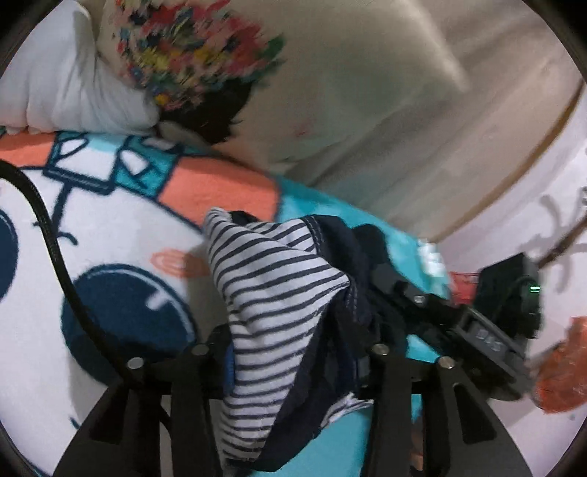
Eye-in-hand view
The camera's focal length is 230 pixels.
Question: How far does point (236, 179) lie from the point of view of this shot (centimetres)? Just the number.
Answer: 24

Question: Okay, point (305, 119) versus point (106, 321): which one's closer to the camera?
Answer: point (106, 321)

Question: Is point (439, 169) nearer the camera than point (137, 314) is?
Answer: No.

Question: Taking 4.8 cm as the threshold, is point (300, 334) beyond it from the camera?
Answer: Yes.

Question: How far is it from point (300, 334) over to point (137, 314) (centimetres)? Just the number.
Answer: 11

Question: i need the depth for point (423, 115)
Answer in centimetres. Just the number.
Answer: 24

